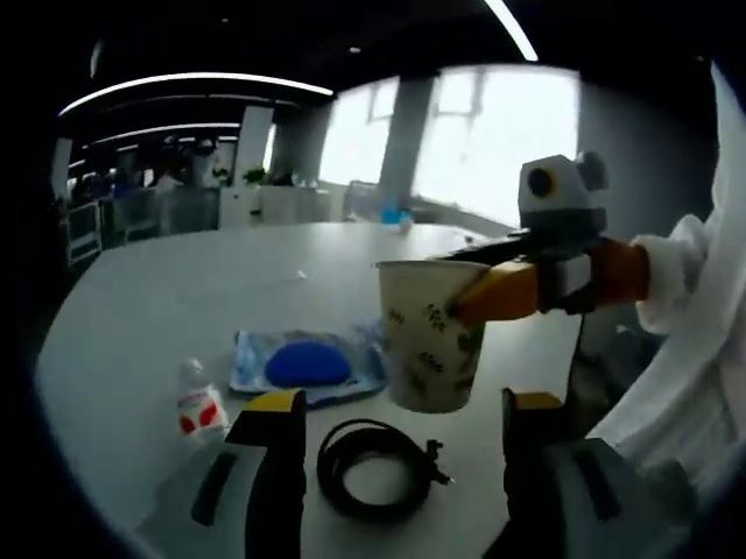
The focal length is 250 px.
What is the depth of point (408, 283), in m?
0.116
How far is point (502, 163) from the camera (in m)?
2.040
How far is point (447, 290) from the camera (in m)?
0.115
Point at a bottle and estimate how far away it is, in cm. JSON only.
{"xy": [203, 418], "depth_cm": 13.8}
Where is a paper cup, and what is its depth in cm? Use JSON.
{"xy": [431, 352], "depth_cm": 12.1}
